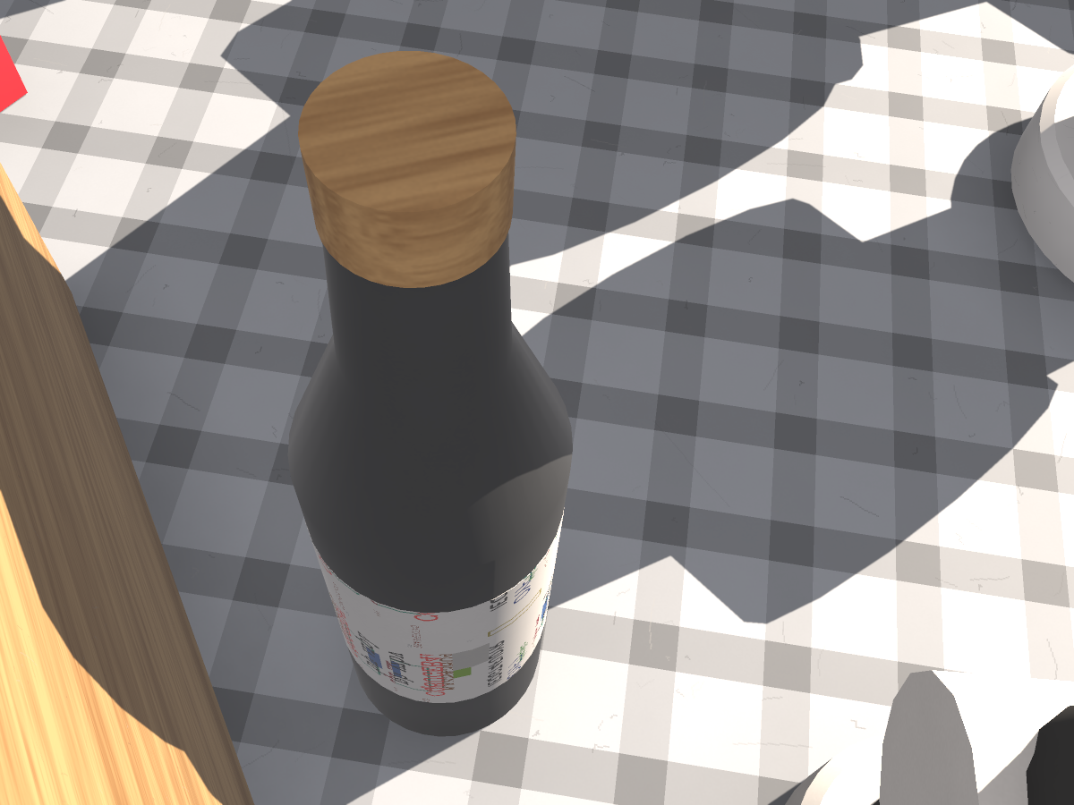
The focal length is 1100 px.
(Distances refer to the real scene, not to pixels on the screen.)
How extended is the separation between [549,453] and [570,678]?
15.1 cm

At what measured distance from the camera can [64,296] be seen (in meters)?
0.380

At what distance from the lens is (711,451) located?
391mm

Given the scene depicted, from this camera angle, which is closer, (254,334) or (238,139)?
(254,334)

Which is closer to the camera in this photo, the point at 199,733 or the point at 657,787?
the point at 199,733

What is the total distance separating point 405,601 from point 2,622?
104 millimetres

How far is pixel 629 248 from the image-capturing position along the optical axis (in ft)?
1.426

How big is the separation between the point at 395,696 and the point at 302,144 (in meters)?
0.197

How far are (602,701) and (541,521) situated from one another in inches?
5.57

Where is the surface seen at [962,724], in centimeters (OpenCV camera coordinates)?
(8.1, 6.1, 20.9)

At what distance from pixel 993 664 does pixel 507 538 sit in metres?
0.215

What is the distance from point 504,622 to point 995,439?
0.227 m

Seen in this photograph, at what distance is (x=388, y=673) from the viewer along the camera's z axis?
0.287 meters

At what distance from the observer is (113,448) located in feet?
1.106

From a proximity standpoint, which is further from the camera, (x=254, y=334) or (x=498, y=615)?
(x=254, y=334)

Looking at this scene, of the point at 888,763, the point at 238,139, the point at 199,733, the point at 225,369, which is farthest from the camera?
the point at 238,139

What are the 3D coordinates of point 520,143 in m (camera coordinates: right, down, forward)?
(-0.007, -0.108, 0.459)

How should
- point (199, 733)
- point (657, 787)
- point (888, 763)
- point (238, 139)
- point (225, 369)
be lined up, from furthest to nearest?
point (238, 139) → point (225, 369) → point (657, 787) → point (199, 733) → point (888, 763)

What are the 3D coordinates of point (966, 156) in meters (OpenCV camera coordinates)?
(0.183, -0.105, 0.468)

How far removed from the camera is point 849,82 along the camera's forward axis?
48.6cm

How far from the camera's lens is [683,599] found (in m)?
0.363

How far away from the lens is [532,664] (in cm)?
32.5

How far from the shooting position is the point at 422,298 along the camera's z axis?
6.40 inches
